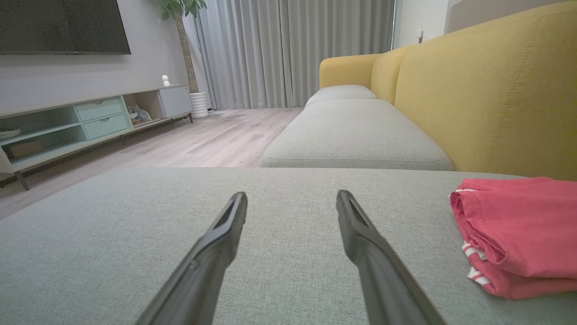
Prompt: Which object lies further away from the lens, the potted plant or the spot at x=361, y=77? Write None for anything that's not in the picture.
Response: potted plant

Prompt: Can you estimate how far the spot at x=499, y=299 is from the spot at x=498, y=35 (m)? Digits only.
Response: 0.60

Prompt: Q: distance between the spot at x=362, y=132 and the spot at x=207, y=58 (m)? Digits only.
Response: 3.85

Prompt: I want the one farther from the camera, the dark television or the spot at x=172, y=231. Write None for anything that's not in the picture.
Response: dark television

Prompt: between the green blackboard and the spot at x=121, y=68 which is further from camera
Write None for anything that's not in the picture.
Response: None

